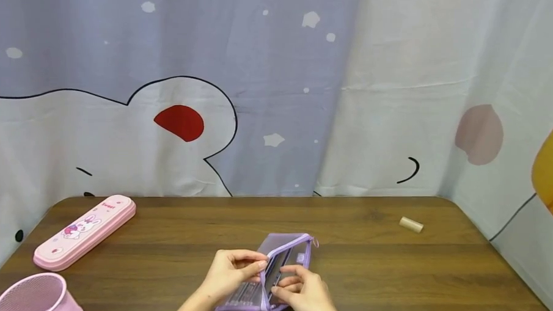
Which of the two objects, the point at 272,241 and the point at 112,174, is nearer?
the point at 272,241

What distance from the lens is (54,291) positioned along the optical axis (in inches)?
15.78

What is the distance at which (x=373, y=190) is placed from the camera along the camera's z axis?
0.788 metres

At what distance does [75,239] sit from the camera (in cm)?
56.0

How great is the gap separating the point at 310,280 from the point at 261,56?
0.440m

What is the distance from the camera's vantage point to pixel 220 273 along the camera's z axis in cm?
42.6

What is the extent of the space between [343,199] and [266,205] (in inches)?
8.05

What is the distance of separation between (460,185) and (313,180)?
0.368 metres

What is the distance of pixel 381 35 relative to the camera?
57.7 cm

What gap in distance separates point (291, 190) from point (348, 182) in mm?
147

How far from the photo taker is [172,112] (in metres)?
0.620

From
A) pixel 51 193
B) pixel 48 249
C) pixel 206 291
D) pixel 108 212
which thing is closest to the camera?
pixel 206 291

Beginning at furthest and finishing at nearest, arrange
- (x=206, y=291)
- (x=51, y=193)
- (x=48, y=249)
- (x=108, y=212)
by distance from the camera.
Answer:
1. (x=51, y=193)
2. (x=108, y=212)
3. (x=48, y=249)
4. (x=206, y=291)

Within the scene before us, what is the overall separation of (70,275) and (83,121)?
348 millimetres

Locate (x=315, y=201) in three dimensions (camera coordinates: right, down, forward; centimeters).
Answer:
(10.1, 13.5, 79.0)

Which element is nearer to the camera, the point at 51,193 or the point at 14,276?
the point at 14,276

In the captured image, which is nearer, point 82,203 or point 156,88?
point 156,88

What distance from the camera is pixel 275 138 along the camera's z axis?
0.684m

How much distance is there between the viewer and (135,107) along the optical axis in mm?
604

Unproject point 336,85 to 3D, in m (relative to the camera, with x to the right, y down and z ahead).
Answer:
(0.118, -0.154, 0.622)

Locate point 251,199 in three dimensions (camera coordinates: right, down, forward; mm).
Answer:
(-65, 128, 779)

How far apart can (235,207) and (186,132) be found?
24.4 centimetres

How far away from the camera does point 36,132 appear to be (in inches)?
23.24
